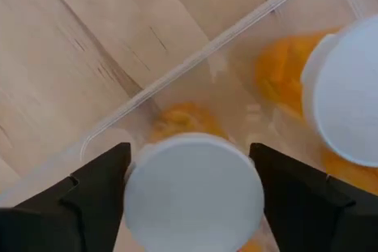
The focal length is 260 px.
- gripper cam: up or down to line up with the white cap @ x=377, y=82?
- Go up.
- Relative to the hand, does the white cap @ x=377, y=82 fall on the left or right?
- I'd say right.
- Compute the distance between the fingertips and the amber medicine bottle @ x=195, y=204.
- The gap is 1.0 inches.
